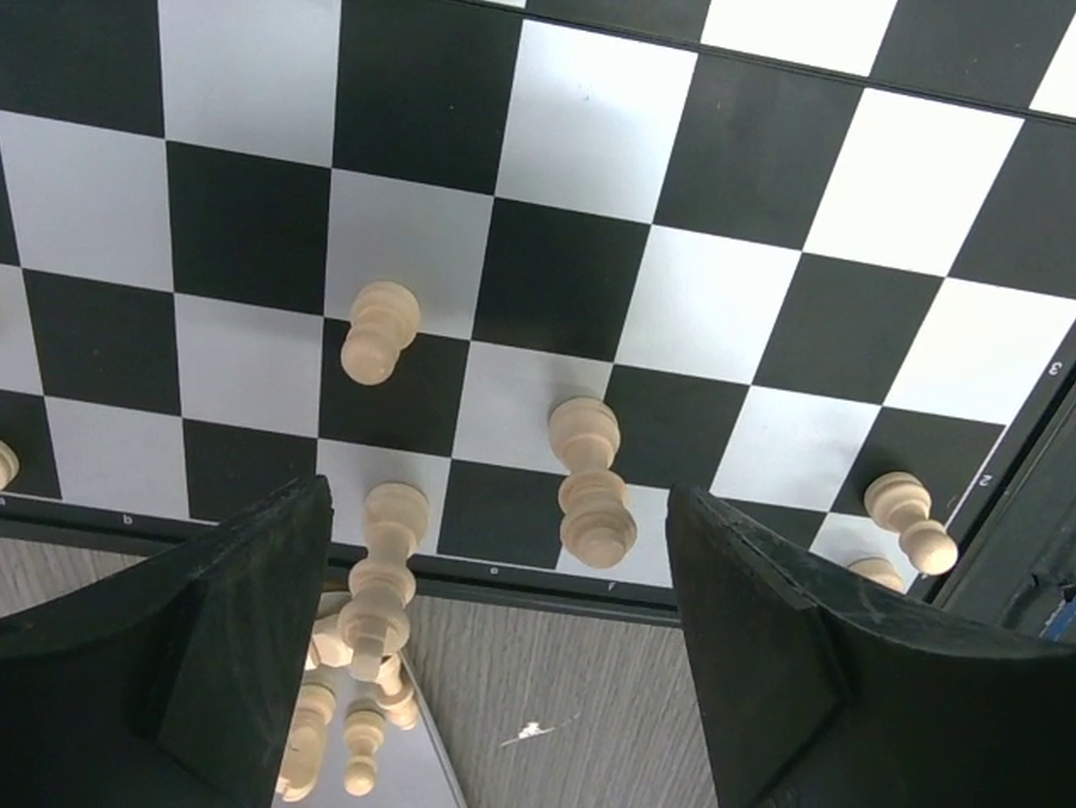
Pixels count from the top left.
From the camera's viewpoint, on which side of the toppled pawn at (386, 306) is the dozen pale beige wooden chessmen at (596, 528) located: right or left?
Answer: Right.
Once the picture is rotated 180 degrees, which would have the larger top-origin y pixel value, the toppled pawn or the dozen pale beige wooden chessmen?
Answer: The toppled pawn.
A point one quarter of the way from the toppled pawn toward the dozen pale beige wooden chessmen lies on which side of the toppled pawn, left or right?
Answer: Right.
